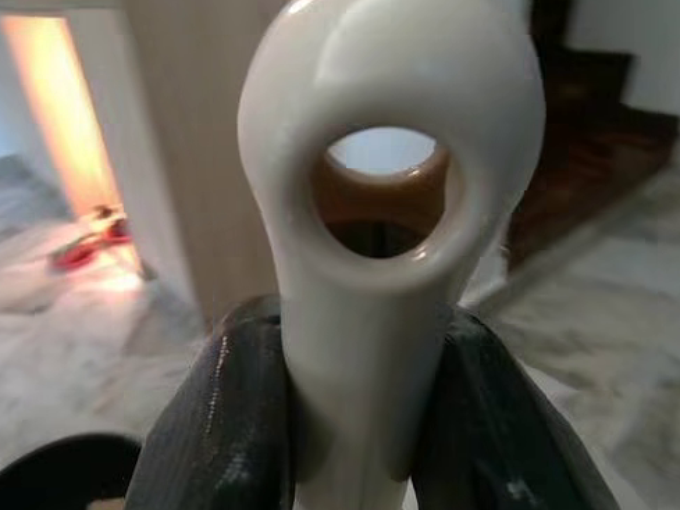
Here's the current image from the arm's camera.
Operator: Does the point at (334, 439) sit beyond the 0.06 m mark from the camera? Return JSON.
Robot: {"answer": true}
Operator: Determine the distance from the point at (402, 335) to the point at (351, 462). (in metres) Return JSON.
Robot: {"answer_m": 0.024}
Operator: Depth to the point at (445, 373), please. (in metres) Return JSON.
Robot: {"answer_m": 0.080}
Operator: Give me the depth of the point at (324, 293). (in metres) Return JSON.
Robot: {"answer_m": 0.064}
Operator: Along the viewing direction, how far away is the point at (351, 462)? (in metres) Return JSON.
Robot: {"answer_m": 0.077}
